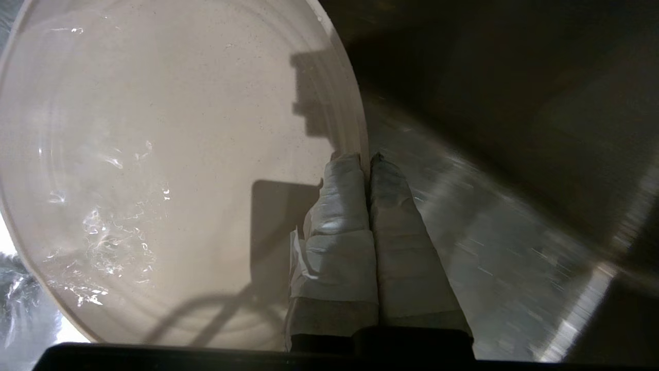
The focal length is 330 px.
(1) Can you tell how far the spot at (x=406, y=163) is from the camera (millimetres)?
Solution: 245 millimetres
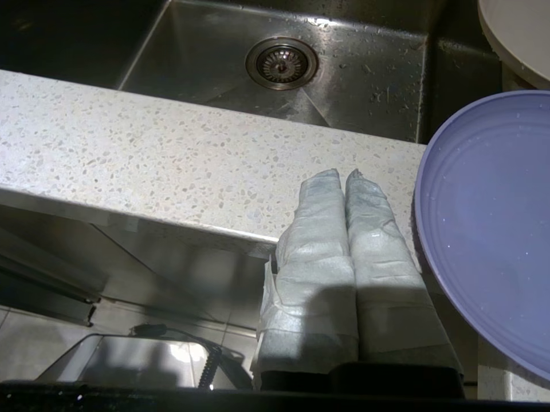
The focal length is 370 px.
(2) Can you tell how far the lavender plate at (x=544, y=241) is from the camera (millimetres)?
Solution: 221 millimetres
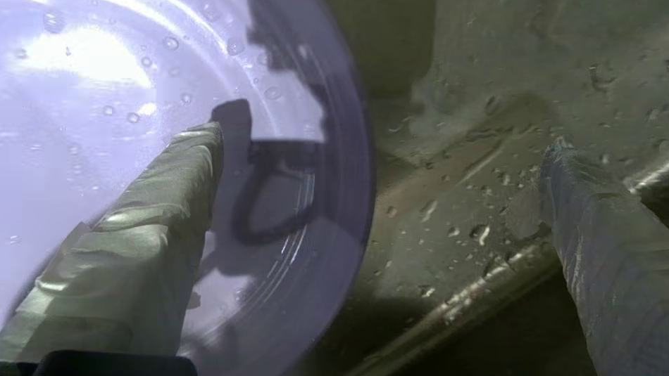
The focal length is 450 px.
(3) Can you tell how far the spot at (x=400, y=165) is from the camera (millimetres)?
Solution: 182 millimetres
